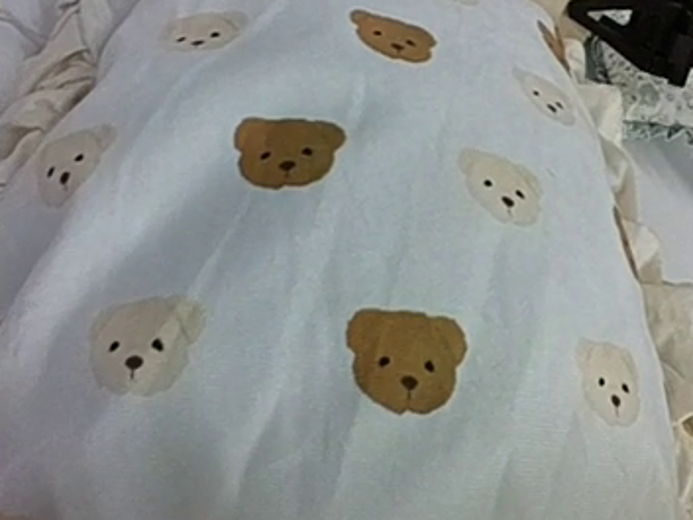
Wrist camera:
* **distance camera to the spot at pixel <185, 106>:** 24 cm
* **the spot at pixel <269, 365> to the spot at pixel <305, 124> dist:** 10 cm
* **greater camera distance (the spot at pixel <442, 214>, the spot at pixel <269, 365>):** The spot at pixel <442, 214>
* **Euclidean distance the spot at pixel <336, 265> to the spot at pixel <434, 207>:** 5 cm
* **the spot at pixel <305, 124> distance from viewpoint:** 25 cm
* **the spot at pixel <434, 207> depth from viewpoint:** 24 cm
* **the spot at pixel <336, 265> camera depth:** 22 cm
* **the spot at pixel <373, 299> depth estimate:** 22 cm
